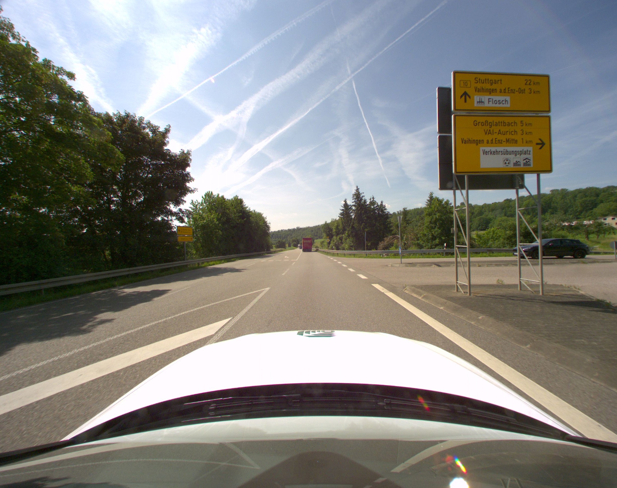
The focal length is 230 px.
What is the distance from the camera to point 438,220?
28.1m

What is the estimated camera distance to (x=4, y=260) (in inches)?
325

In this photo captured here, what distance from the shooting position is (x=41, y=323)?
5.11m

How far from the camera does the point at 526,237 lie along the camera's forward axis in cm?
3468

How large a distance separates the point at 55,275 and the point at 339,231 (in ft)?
198

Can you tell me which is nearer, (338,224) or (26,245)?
(26,245)

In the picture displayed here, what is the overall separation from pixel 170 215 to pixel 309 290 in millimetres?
18173

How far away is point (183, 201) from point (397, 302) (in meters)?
19.4

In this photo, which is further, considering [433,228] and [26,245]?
[433,228]

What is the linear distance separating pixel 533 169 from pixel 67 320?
11870 mm

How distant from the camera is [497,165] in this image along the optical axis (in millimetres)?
5934

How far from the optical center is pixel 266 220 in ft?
206

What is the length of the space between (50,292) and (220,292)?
265 inches

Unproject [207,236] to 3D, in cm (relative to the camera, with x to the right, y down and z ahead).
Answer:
(-1320, -81, 2890)

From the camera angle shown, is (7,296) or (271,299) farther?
(7,296)

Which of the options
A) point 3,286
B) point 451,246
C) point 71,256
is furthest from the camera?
point 451,246

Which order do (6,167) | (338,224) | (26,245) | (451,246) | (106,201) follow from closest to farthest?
(6,167), (26,245), (106,201), (451,246), (338,224)

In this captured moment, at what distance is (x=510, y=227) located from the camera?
3630cm

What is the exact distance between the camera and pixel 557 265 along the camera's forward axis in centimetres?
1354

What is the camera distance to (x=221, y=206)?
35.5 metres

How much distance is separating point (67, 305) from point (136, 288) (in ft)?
8.46

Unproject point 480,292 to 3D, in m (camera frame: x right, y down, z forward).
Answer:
(4.59, 1.33, 6.30)

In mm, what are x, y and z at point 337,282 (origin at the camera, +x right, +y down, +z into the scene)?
(960, 1560, 9118)
